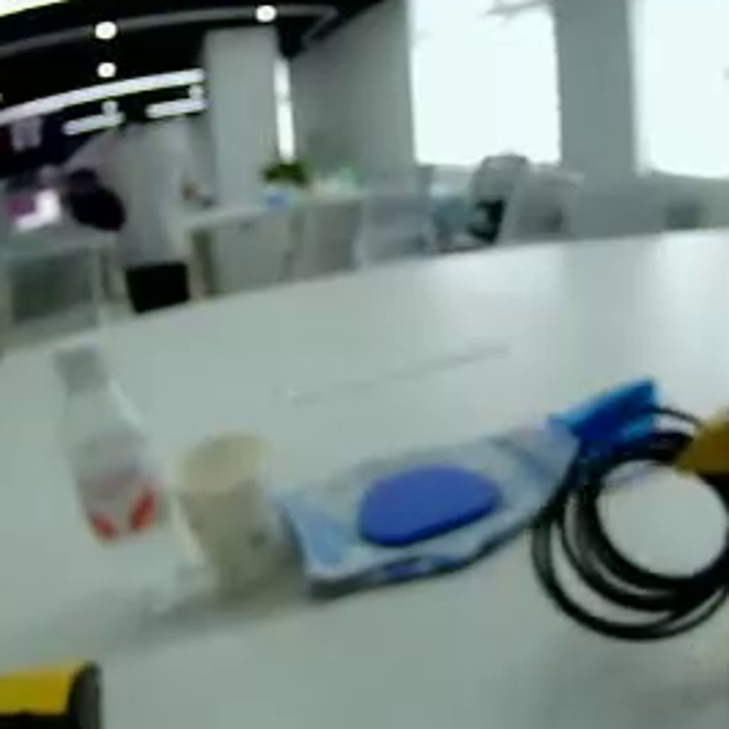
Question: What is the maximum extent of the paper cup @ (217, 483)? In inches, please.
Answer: The longest measurement of the paper cup @ (217, 483) is around 3.9 inches.

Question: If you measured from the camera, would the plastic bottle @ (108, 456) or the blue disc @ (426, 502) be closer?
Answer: The nearer to the camera, of the plastic bottle @ (108, 456) and the blue disc @ (426, 502), is the plastic bottle.

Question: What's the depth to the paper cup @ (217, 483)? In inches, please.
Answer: From where the picture was taken, the paper cup @ (217, 483) is about 13.0 inches away.

